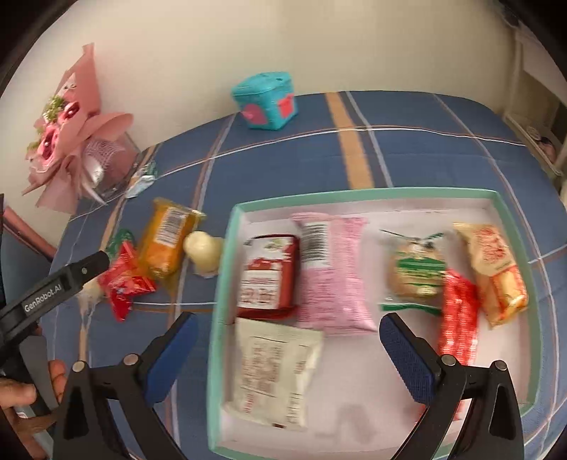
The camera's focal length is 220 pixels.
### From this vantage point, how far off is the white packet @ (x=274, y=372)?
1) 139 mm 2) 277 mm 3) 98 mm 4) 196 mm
1) 139 mm

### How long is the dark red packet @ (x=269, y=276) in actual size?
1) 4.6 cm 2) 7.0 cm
2) 7.0 cm

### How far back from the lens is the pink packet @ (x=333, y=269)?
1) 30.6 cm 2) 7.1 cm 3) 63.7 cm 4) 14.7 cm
4) 14.7 cm

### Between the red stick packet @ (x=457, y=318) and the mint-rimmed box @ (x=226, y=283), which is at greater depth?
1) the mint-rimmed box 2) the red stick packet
1) the mint-rimmed box

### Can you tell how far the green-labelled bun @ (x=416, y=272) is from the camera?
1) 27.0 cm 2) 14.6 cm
2) 14.6 cm

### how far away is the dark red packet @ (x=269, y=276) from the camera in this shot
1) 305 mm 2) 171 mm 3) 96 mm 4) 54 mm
2) 171 mm

